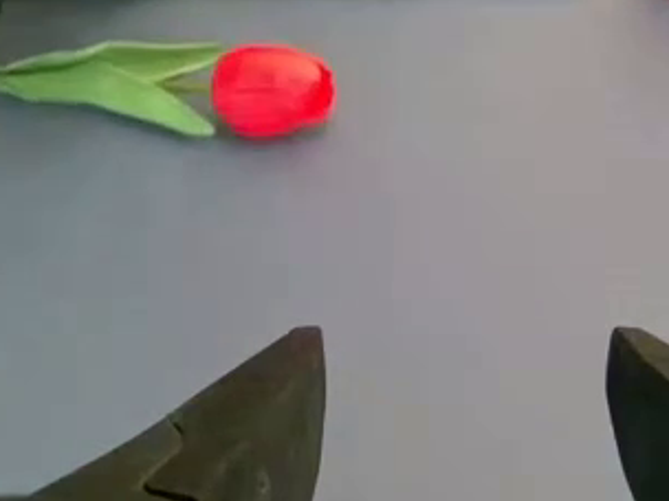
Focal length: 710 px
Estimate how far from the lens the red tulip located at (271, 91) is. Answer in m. approximately 0.265 metres
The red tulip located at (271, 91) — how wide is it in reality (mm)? approximately 47 millimetres
